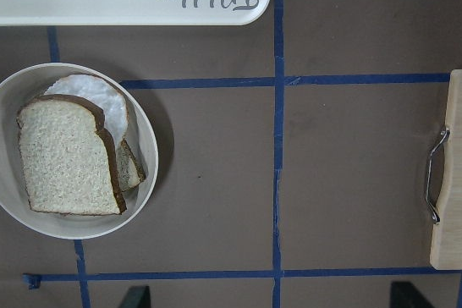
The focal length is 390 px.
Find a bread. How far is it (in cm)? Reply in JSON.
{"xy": [66, 146], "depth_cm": 41.5}
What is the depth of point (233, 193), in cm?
46.7
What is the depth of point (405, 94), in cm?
43.8
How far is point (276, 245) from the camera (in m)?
0.484
